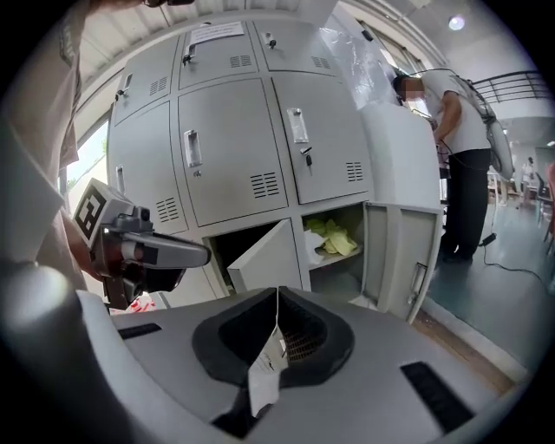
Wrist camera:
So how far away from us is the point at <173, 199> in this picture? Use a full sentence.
From the viewpoint of this photo, the point at <173, 199> is 30.7 cm away.

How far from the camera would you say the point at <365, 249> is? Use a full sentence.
The picture puts the point at <365, 249> at a depth of 44.8 cm.

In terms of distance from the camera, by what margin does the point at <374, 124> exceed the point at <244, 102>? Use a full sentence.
The point at <374, 124> sits deeper in the scene than the point at <244, 102>, by 5.7 cm.

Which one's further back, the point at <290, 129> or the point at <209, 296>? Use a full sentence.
Of the two, the point at <290, 129> and the point at <209, 296>, the farther is the point at <209, 296>.

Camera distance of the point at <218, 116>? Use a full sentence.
Judging by eye, the point at <218, 116> is 28.7 cm from the camera.

